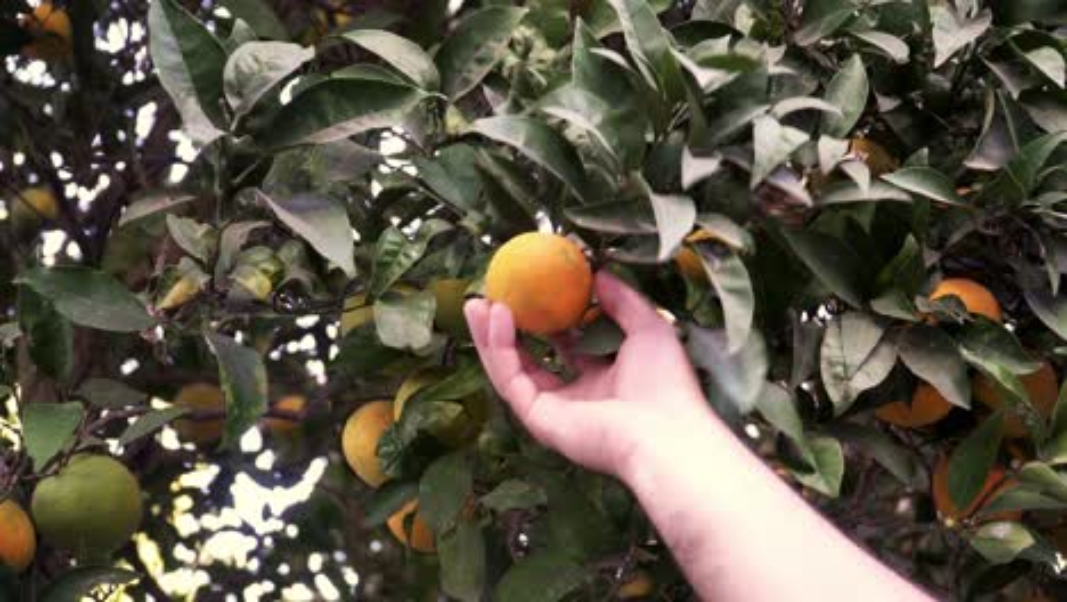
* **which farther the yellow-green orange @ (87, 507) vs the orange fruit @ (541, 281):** yellow-green orange
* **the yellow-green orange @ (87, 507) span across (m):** 0.08
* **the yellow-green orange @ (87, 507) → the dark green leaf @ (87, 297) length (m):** 0.30
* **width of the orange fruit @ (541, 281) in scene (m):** 0.06
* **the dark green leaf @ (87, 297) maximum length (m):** 0.09
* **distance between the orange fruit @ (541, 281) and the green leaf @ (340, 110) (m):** 0.21
